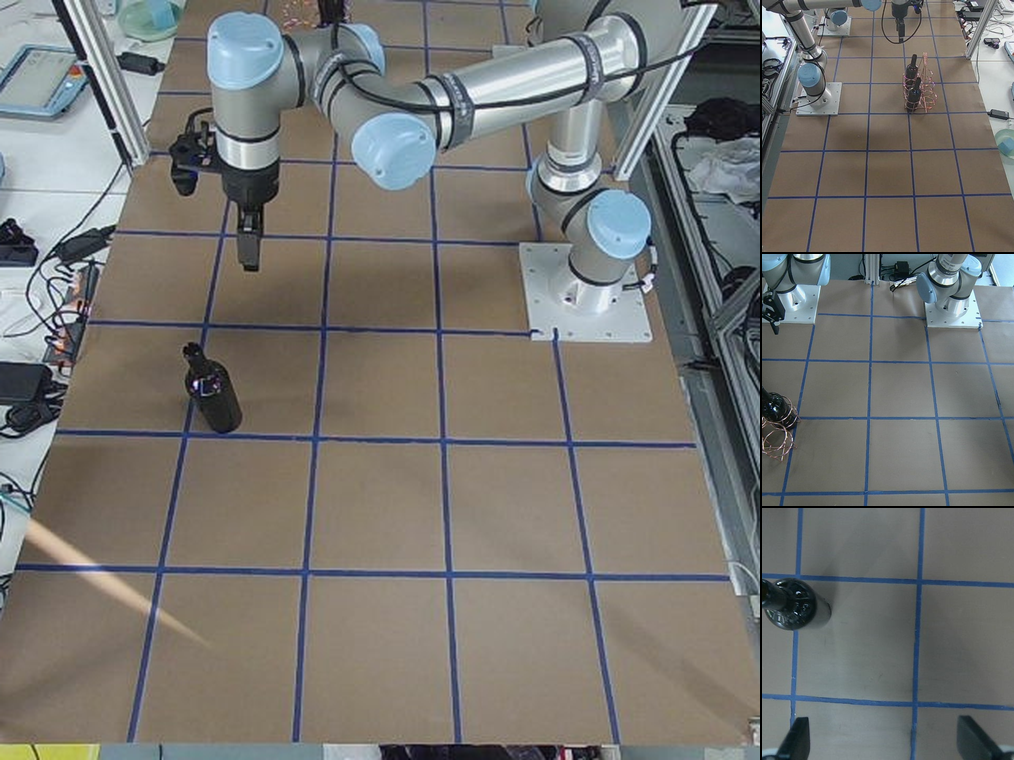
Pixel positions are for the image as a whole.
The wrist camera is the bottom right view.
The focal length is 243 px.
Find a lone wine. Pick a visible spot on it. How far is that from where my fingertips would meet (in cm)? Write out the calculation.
Where the fingertips would meet: pixel (881, 722), depth: about 16.0 cm
Lone wine: pixel (795, 605), depth: about 31.1 cm
Forward = object depth - fingertip depth = 31.1 - 16.0 = 15.1 cm
Right of the fingertips: about -9.8 cm
Down from the fingertips: about -9.5 cm
Straight-line distance = sqrt(forward^2 + right^2 + down^2) = sqrt(15.1^2 + (-9.8)^2 + (-9.5)^2) = 20.4 cm
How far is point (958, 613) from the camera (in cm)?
47.6
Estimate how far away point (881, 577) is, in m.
0.479
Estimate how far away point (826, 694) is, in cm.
48.4
